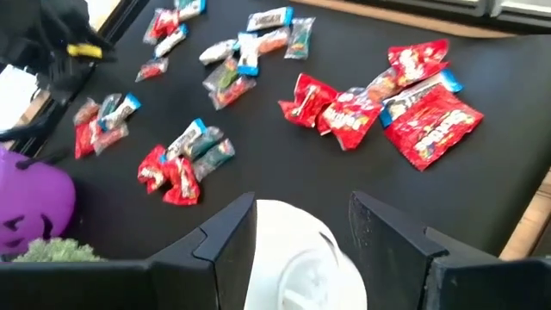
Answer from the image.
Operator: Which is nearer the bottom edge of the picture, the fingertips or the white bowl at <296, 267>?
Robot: the white bowl at <296, 267>
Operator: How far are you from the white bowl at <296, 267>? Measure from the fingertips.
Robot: approximately 9.6 inches
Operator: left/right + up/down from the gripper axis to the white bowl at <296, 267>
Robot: right 0.3 inches, down 7.2 inches
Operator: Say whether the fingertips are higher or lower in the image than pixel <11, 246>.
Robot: higher
